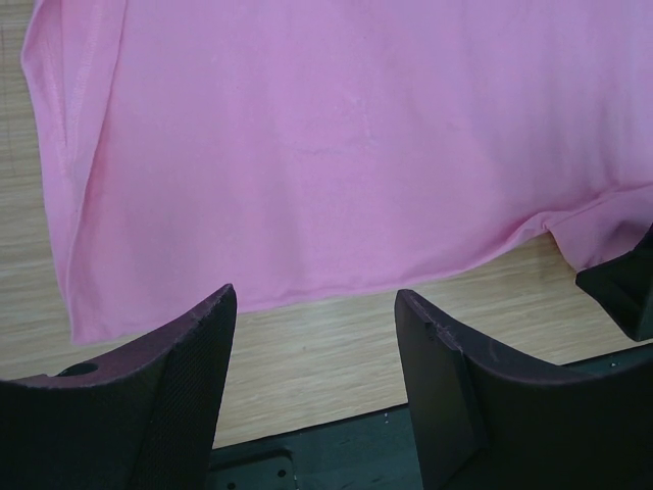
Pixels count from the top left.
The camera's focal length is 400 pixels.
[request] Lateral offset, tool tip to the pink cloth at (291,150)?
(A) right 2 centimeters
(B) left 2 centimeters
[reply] B
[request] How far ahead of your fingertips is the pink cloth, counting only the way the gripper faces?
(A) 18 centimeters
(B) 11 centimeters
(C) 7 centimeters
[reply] A
